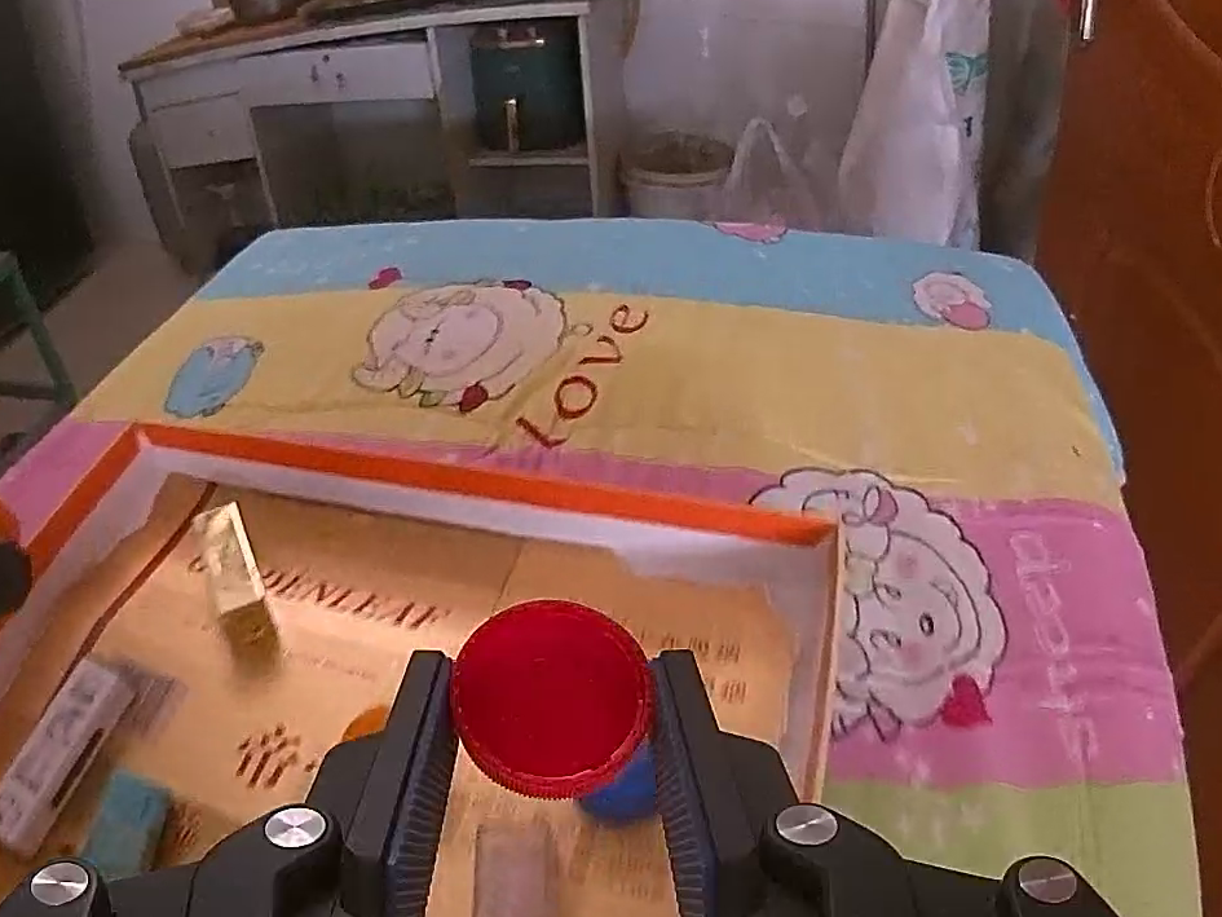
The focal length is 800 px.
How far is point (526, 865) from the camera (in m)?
0.18
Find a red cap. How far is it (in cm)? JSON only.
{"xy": [547, 682], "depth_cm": 11.7}
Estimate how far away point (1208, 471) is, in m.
0.49
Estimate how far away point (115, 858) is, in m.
0.19
